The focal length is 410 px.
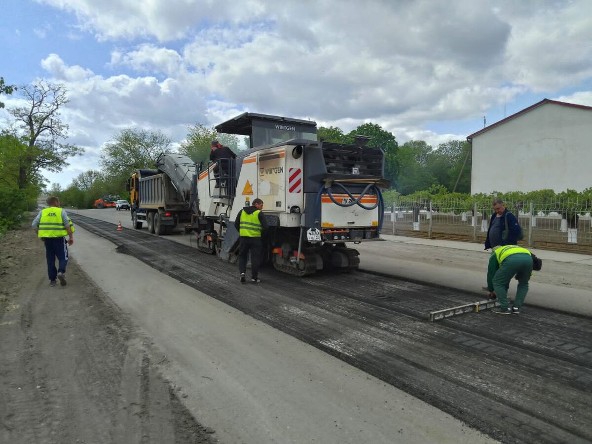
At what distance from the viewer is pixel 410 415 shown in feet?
10.5

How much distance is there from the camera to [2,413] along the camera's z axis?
10.5 feet

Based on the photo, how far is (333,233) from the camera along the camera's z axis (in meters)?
7.81

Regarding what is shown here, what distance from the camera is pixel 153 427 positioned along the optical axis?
119 inches

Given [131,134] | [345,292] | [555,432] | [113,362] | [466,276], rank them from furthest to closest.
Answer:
[131,134] → [466,276] → [345,292] → [113,362] → [555,432]

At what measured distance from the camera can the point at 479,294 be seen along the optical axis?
6910 mm

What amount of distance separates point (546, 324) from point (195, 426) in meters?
4.59

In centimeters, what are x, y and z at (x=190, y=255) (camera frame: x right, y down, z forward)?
(-292, 94, 1141)

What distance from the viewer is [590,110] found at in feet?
90.5

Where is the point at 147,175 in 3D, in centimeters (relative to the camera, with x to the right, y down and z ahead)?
(-696, -216, 1933)

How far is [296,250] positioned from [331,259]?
94 cm

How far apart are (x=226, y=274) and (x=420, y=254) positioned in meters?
6.26

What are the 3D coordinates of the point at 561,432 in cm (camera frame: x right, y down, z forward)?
(188, 149, 292)

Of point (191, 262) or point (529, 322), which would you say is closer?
point (529, 322)

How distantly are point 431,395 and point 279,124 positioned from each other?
7297 millimetres

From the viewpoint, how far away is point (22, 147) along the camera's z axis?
23.5 metres

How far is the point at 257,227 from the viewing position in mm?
7812

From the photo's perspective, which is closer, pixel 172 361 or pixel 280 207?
pixel 172 361

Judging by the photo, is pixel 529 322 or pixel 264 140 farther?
pixel 264 140

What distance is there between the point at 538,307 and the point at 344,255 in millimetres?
3682

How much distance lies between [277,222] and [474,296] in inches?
146

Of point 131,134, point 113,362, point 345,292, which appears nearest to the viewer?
point 113,362

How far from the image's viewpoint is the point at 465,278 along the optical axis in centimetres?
845
